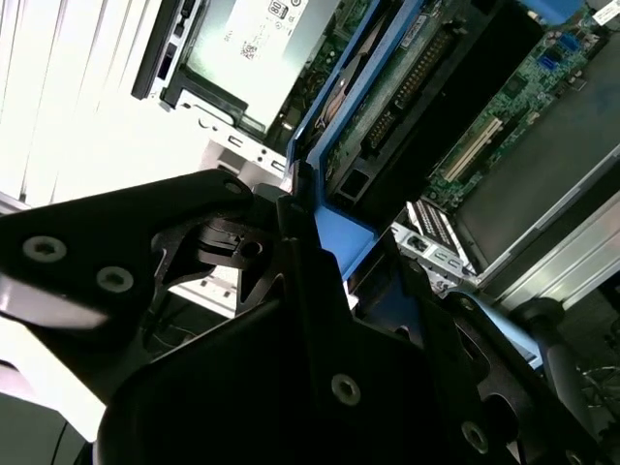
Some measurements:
> camera to point (183, 33) distance pls
Options: 0.262 m | 0.484 m
0.262 m
> Is distance camera to point (588, 212) smaller than 0.7 m?
Options: No | Yes
Yes
> distance camera point (64, 184)
Options: 0.516 m | 0.240 m
0.516 m
> What's the range from the camera to point (511, 310)?
Options: 0.375 m | 0.587 m | 0.240 m
0.587 m
